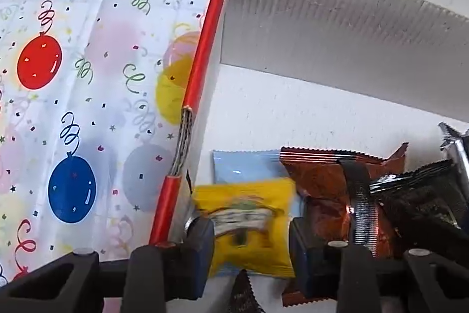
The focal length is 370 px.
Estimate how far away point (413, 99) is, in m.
0.268
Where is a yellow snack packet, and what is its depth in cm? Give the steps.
Location: (248, 214)
Edge pixels: (244, 182), (244, 268)
Apparent size = 268 - 182 = 86 px
True size: about 4.8 cm
Distance = focal length * true size / apparent size = 370 * 4.8 / 86 = 20.7 cm
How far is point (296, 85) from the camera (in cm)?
27.3
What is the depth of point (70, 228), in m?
0.223
